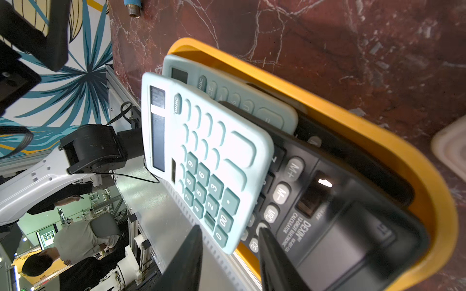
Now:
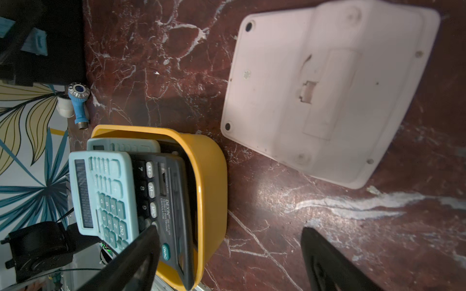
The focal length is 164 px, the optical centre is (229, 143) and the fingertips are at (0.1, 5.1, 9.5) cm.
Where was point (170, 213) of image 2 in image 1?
[306, 239]
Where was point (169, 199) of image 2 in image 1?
[314, 226]
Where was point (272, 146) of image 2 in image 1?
out of view
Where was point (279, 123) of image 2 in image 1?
out of view
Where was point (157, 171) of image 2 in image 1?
[310, 181]
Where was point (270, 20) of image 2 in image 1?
out of view
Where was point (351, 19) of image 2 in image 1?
out of view
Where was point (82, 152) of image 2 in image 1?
[162, 78]
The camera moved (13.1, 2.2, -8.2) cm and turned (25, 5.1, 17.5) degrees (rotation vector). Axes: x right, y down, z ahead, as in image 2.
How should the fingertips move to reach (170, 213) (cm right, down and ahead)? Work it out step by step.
Match in image 1: (306, 239)
Lens distortion: small
Corrected for the turn = (306, 239) rotated by (-25, -5.1, -17.5) degrees = (364, 322)
Parallax in x = 364 - 170 = 194 px
Pixels from centre = 364 - 229 = 135 px
Depth = (focal length * move right - pixels from centre * move ahead) / parallax = (164 * 13.1 - 135 * (-8.2)) / 194 = (2148.4 - (-1107)) / 194 = 3255.4 / 194 = 16.8 cm
Right of the camera: about -6.0 cm
Down from the camera: about 6.7 cm
Offset = (right, down, depth) - fingertips = (-6.0, 6.7, 16.8) - (0.1, 5.1, 9.5) = (-6.1, 1.6, 7.3) cm
Between the fingers? no
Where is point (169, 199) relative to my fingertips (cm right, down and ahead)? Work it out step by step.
Match in image 1: (314, 226)
Lens distortion: small
Corrected for the turn = (314, 226) rotated by (-25, -5.1, -17.5) degrees = (362, 296)
Parallax in x = 362 - 169 = 193 px
Pixels from centre = 362 - 229 = 133 px
Depth = (focal length * move right - pixels from centre * move ahead) / parallax = (164 * 13.1 - 133 * (-8.2)) / 193 = (2148.4 - (-1090.6)) / 193 = 3239 / 193 = 16.8 cm
Right of the camera: about -6.2 cm
Down from the camera: about 5.4 cm
Offset = (right, down, depth) - fingertips = (-6.2, 5.4, 16.8) - (0.1, 5.1, 9.5) = (-6.3, 0.3, 7.3) cm
Between the fingers? no
